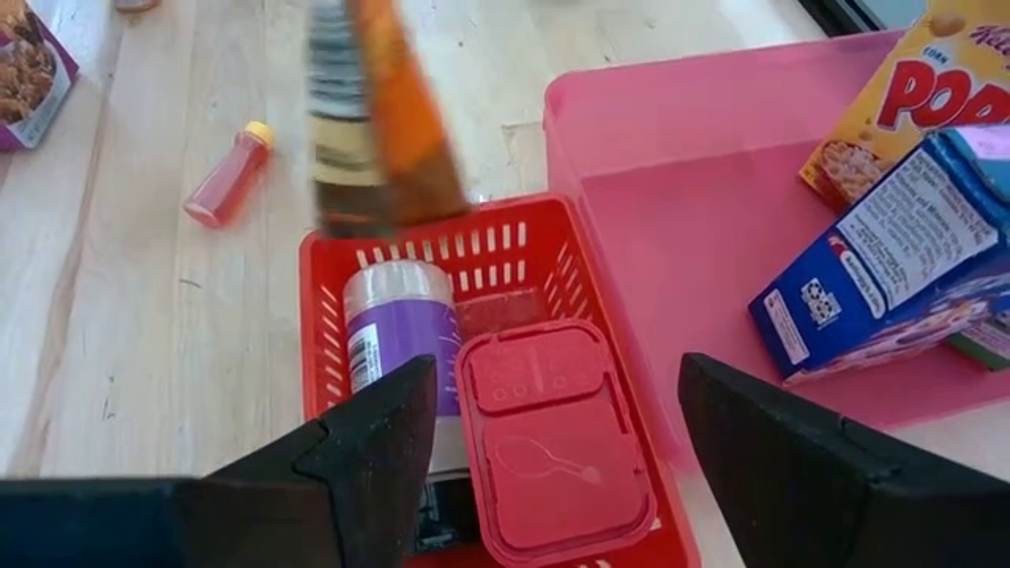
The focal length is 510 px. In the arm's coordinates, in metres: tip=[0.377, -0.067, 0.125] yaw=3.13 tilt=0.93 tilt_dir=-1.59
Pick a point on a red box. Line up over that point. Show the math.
Red box: at (543, 426)
Spot straight below the gripper: (542, 429)
Offset right in the image ≈ 0.001 m
Offset up in the image ≈ 0.001 m
Image right, in the arm's axes = (cos(yaw), sin(yaw)) = (cos(3.13), sin(3.13)) = (-1.000, 0.012)
Image up, in the arm's axes = (-sin(yaw), cos(yaw)) = (-0.012, -1.000)
Move = offset right × image right + offset up × image up = 0.001 × (-1.000, 0.012) + 0.001 × (-0.012, -1.000) = (-0.001, -0.001) m
Goal = tip + move = (0.377, -0.067) + (-0.001, -0.001) = (0.376, -0.068) m
Length of the move = √((-0.001)² + (-0.001)²) = 0.001 m
Lined up before moving (within 0.02 m)? 0.001 < 0.02, so yes
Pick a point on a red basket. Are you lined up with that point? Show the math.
Red basket: at (341, 284)
Spot straight below the gripper: (542, 429)
Offset right in the image ≈ -0.079 m
Offset up in the image ≈ 0.074 m
Image right, in the arm's axes = (cos(yaw), sin(yaw)) = (cos(3.13), sin(3.13)) = (-1.000, 0.012)
Image up, in the arm's axes = (-sin(yaw), cos(yaw)) = (-0.012, -1.000)
Move = offset right × image right + offset up × image up = -0.079 × (-1.000, 0.012) + 0.074 × (-0.012, -1.000) = (0.078, -0.075) m
Goal = tip + move = (0.377, -0.067) + (0.078, -0.075) = (0.455, -0.142) m
Length of the move = √(0.078² + (-0.075)²) = 0.108 m
Lined up (within 0.02 m)? 0.108 ≥ 0.02, so no
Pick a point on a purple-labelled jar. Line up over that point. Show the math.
Purple-labelled jar: at (395, 330)
Spot straight below the gripper: (542, 429)
Offset right in the image ≈ -0.053 m
Offset up in the image ≈ 0.048 m
Image right, in the arm's axes = (cos(yaw), sin(yaw)) = (cos(3.13), sin(3.13)) = (-1.000, 0.012)
Image up, in the arm's axes = (-sin(yaw), cos(yaw)) = (-0.012, -1.000)
Move = offset right × image right + offset up × image up = -0.053 × (-1.000, 0.012) + 0.048 × (-0.012, -1.000) = (0.052, -0.049) m
Goal = tip + move = (0.377, -0.067) + (0.052, -0.049) = (0.429, -0.116) m
Length of the move = √(0.052² + (-0.049)²) = 0.071 m
Lined up before moving (within 0.02 m)? 0.071 ≥ 0.02, so no
